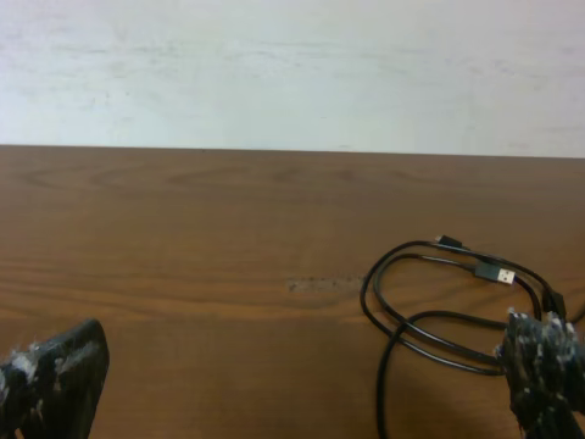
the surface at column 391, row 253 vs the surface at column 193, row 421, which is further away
The surface at column 391, row 253.
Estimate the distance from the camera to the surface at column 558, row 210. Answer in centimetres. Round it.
49 cm.
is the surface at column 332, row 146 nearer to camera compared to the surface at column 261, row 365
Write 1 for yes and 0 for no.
0
